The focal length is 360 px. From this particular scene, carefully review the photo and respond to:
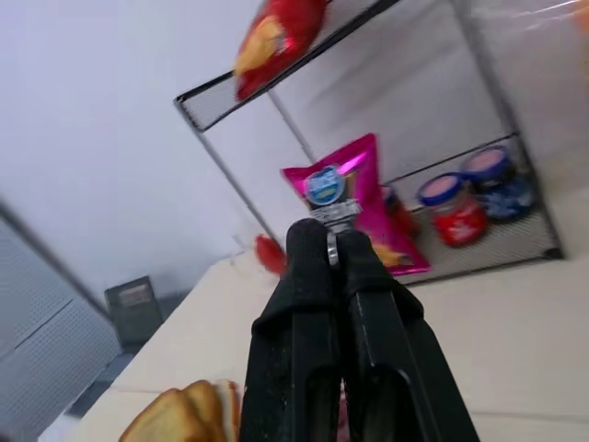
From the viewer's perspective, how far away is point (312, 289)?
68 mm

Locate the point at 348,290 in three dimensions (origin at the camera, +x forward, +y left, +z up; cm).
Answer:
(7.0, -1.1, -1.3)

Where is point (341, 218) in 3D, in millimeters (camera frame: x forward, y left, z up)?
(455, -67, 4)

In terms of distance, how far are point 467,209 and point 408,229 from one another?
0.101 metres

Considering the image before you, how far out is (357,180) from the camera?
439 mm

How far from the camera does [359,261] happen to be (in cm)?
7.8

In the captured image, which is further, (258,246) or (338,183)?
(258,246)

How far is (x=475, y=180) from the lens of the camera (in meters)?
0.427

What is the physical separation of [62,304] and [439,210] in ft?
5.307

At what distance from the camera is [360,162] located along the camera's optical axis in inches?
17.28

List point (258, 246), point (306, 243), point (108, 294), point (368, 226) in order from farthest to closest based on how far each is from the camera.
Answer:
point (108, 294) > point (258, 246) > point (368, 226) > point (306, 243)

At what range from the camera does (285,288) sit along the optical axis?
0.230 ft

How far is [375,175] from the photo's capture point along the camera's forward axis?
0.448m

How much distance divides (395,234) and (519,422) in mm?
233

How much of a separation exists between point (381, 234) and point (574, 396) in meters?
0.238

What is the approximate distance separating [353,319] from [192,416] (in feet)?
1.380

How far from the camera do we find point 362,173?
43.8cm

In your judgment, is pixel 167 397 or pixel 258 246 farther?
pixel 258 246

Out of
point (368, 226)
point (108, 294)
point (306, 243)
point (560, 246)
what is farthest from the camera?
point (108, 294)

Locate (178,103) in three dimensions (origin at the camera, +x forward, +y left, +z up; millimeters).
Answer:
(429, 132, 141)

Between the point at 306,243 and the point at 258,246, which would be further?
the point at 258,246

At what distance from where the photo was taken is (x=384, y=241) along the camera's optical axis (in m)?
0.448
